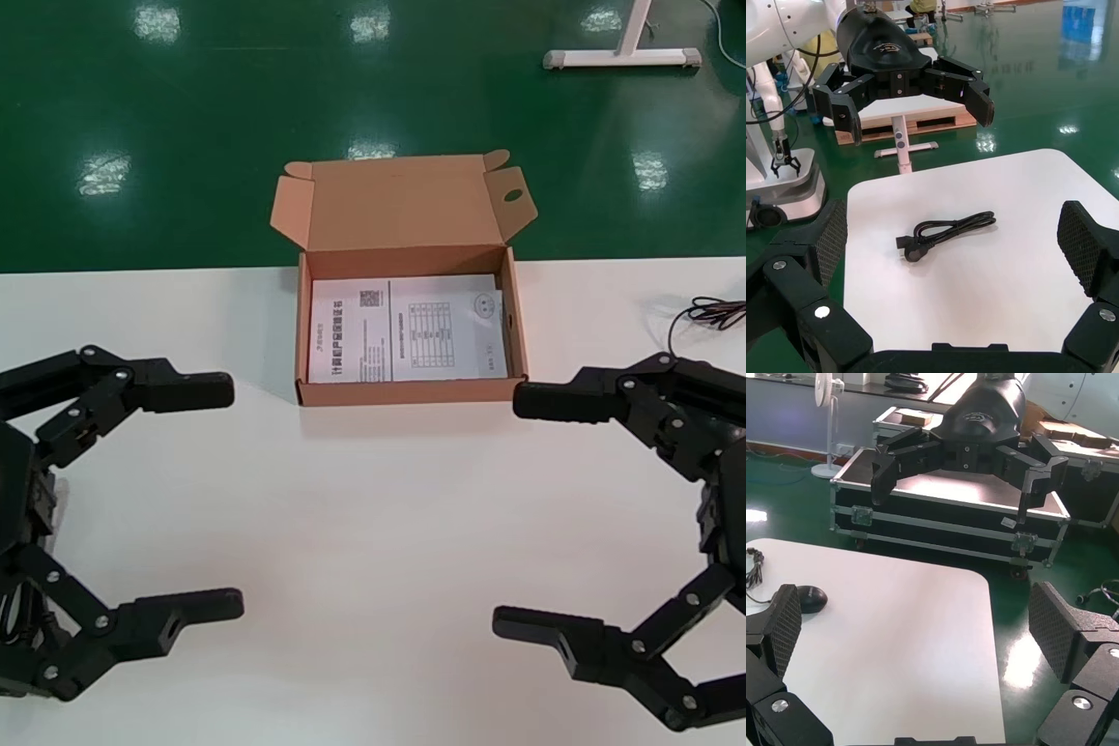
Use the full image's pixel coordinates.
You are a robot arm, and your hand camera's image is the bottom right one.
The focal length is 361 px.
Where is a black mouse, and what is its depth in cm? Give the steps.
Location: (809, 597)
Endpoints: (810, 586), (816, 612)
Size in the image = √((816 - 810)² + (612 - 586)²) = 27 px
Real size ≈ 5.2 cm
Depth = focal length × real size / size in the image = 361 × 5.2 / 27 = 69.5 cm
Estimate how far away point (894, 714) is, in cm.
51.8
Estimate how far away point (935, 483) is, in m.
1.984
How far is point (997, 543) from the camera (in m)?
1.905
